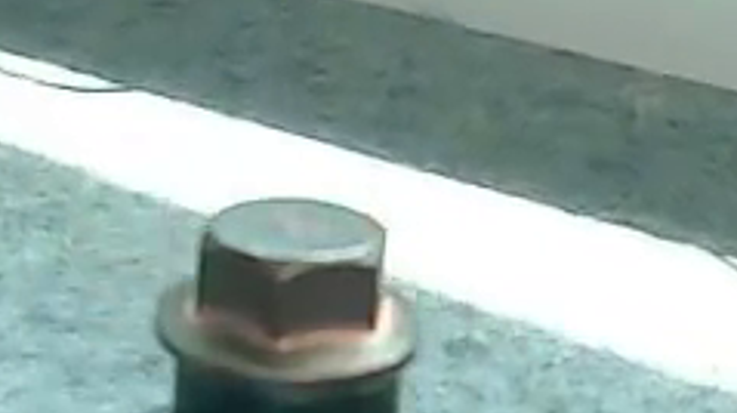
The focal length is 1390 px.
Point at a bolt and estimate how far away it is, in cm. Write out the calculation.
Pixel: (294, 278)
Edge pixels: (198, 268), (383, 268)
Apparent size = 383 - 198 = 185 px
Real size ≈ 1.4 cm
Depth = focal length * real size / apparent size = 1390 * 1.4 / 185 = 10.5 cm
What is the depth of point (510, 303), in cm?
36.5
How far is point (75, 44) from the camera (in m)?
0.47
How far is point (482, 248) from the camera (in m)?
0.39
